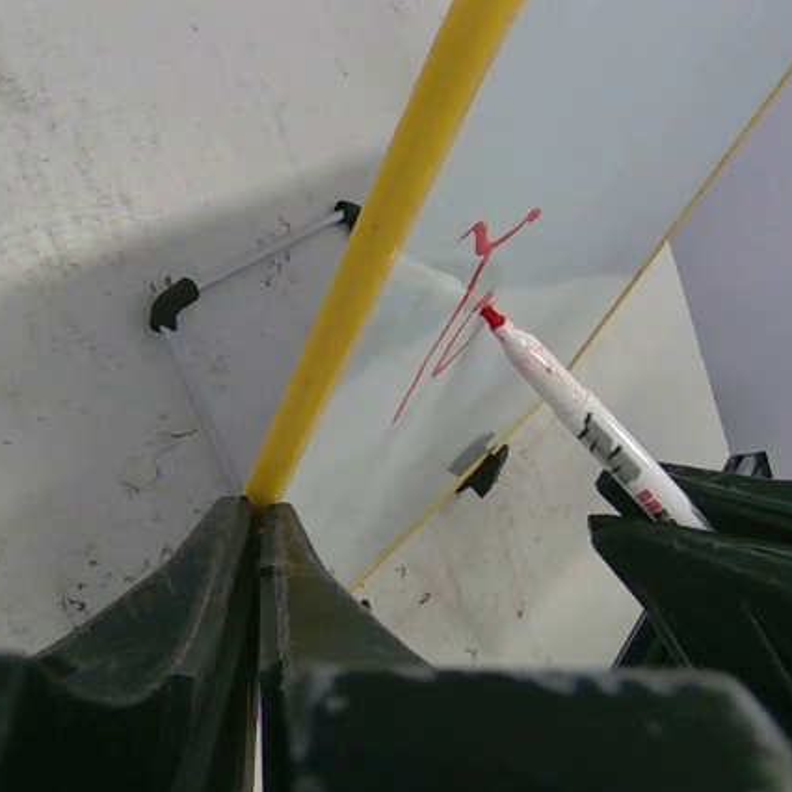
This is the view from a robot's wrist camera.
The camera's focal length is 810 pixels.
[INFO] the marker fingertip range: 0.088 meters
[INFO] the red T-shaped stroke fingertip range: 0.071 meters
